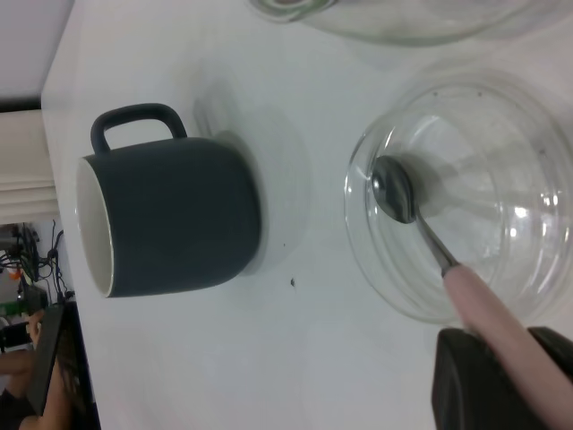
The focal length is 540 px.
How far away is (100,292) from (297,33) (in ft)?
0.580

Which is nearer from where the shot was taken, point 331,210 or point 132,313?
point 331,210

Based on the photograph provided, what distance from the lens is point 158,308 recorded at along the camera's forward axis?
0.520 meters

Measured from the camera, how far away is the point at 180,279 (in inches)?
12.09

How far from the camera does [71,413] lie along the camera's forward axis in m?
1.435

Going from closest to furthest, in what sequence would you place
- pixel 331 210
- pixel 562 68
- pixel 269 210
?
pixel 562 68
pixel 331 210
pixel 269 210

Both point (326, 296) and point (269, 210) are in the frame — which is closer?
point (326, 296)

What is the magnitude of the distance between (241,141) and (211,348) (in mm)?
176

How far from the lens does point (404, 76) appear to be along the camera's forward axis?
0.211 metres

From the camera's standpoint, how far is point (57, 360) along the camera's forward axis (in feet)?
4.661

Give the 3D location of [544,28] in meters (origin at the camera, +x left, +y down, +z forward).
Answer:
(-0.077, -0.057, 0.162)

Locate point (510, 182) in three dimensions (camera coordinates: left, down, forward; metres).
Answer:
(-0.075, -0.012, 0.179)

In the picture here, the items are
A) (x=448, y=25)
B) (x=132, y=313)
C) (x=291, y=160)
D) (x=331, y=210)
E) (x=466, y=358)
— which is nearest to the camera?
(x=466, y=358)

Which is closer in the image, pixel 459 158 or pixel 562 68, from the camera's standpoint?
pixel 562 68

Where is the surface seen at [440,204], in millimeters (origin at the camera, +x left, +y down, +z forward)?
(-59, -6, 205)

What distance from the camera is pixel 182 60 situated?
1.262 feet

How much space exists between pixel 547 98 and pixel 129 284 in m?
0.215

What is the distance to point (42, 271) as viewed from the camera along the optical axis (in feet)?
5.601

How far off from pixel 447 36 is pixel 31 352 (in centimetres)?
240.2

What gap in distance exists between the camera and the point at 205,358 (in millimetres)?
437

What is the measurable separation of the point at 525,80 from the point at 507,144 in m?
0.021

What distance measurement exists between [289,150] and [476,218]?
0.392ft

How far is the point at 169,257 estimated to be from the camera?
290 mm
